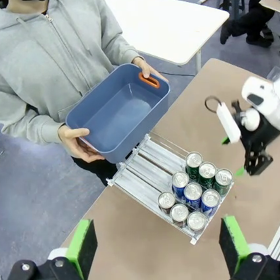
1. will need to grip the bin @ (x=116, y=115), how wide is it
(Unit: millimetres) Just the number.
273
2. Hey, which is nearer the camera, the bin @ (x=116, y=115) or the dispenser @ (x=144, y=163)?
bin
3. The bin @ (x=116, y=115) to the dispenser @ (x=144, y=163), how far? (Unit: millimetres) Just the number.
220
